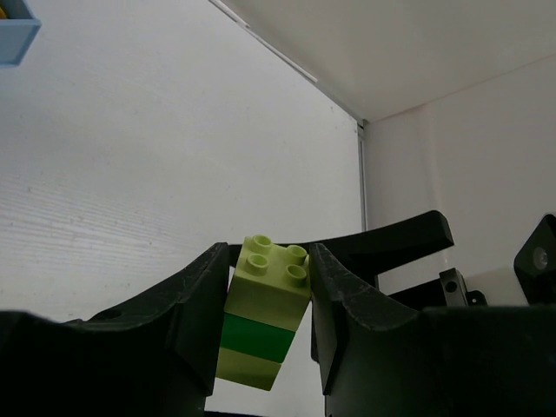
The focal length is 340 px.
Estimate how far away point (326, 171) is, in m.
0.69
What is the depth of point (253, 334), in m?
0.14
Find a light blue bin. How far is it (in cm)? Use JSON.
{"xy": [20, 28], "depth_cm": 26.3}
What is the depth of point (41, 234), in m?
0.31
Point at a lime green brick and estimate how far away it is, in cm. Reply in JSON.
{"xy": [269, 293], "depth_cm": 13.2}
